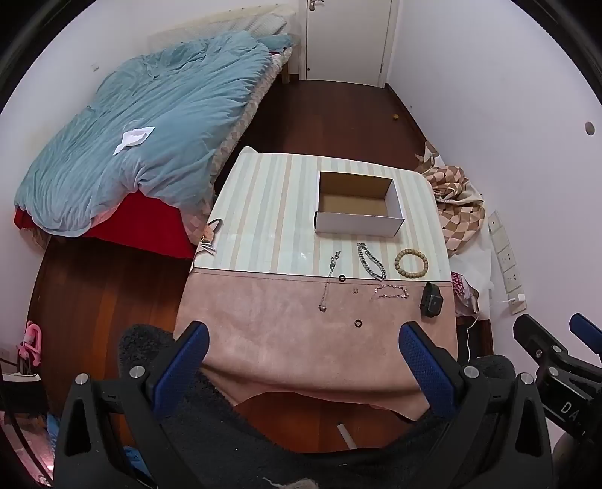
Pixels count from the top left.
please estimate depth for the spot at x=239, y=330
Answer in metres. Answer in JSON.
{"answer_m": 0.394}
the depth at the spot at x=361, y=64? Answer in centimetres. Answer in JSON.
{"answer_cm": 173.9}
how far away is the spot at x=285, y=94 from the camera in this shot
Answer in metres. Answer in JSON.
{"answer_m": 1.766}
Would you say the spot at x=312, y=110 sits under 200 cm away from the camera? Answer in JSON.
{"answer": true}
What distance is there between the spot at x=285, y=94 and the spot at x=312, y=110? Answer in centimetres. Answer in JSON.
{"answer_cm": 43.4}
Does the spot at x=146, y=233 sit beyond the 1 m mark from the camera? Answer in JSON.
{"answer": false}
